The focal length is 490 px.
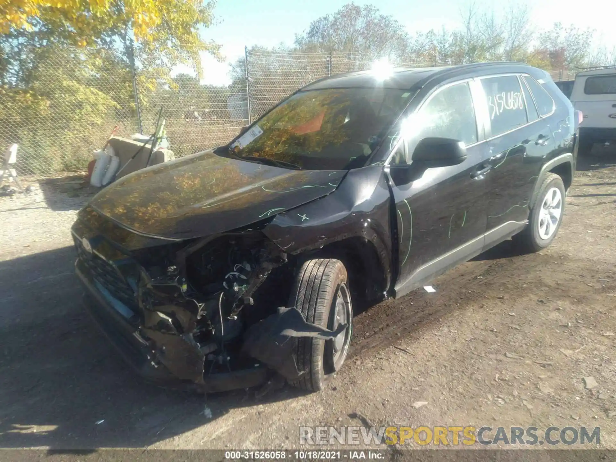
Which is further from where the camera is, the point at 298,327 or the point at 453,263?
the point at 453,263

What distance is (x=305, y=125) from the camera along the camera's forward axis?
3934mm

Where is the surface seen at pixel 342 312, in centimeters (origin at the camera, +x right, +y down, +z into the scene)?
(22, 51, 306)

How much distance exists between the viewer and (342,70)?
43.8 ft

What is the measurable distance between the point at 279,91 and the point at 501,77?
8019mm

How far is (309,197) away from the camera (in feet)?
9.28

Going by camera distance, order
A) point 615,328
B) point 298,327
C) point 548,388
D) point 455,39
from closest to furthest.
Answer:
point 298,327
point 548,388
point 615,328
point 455,39

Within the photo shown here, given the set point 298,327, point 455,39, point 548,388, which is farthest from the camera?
point 455,39

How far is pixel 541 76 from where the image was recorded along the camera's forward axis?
16.3 ft

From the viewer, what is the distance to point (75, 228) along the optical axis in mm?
3330

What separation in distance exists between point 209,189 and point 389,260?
1259 mm

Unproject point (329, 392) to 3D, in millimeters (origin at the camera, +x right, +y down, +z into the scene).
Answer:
(135, 991, 2979)

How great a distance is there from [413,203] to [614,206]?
197 inches

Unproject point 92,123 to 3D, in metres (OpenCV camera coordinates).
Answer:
(-4.34, -2.17, 9.79)

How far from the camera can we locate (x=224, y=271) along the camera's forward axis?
269 centimetres

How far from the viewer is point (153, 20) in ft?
29.4

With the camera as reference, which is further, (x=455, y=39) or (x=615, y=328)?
(x=455, y=39)

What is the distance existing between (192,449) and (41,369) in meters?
1.39

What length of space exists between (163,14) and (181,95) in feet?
6.14

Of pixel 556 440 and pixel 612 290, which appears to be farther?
pixel 612 290

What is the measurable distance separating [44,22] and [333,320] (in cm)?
937

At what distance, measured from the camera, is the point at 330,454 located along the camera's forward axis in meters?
2.52

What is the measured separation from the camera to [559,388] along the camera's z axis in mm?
2984
